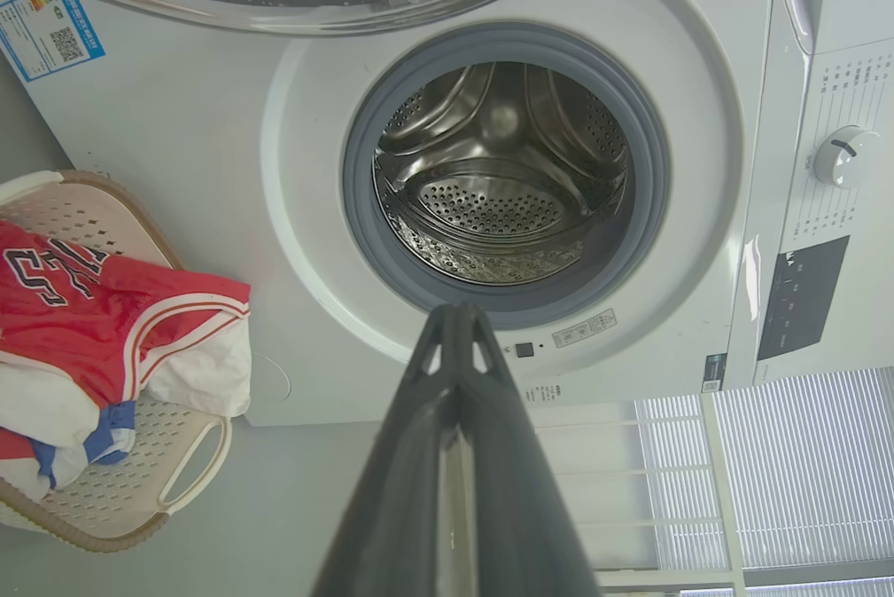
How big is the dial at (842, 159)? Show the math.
Real span: about 5.7 cm
Edge pixels: (835, 185), (853, 125)
Span in the image = sqrt((853 - 835)^2 + (185 - 125)^2) = 63 px
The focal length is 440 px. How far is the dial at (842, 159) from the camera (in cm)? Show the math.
Depth = focal length * real span / span in the image = 440 * 5.7 / 63 = 39.8 cm
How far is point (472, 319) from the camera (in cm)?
9.8
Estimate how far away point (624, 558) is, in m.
1.869
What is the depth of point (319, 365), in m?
0.602
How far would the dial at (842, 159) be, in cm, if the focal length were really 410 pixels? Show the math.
Depth = focal length * real span / span in the image = 410 * 5.7 / 63 = 37.1 cm
